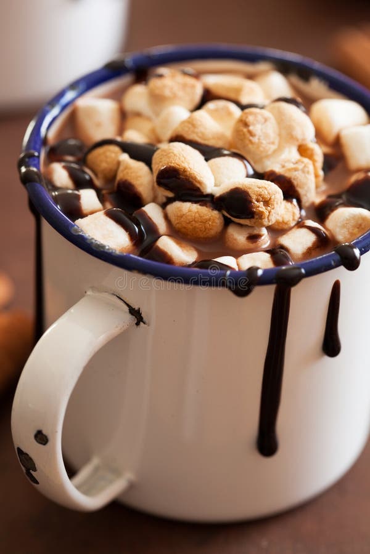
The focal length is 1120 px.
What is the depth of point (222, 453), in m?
0.284
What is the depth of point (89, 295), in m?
0.263
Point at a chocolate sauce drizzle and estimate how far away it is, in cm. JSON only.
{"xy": [275, 361], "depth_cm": 26.5}
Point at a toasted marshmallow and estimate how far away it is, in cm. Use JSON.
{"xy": [250, 201], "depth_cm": 25.9}
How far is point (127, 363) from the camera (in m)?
0.270
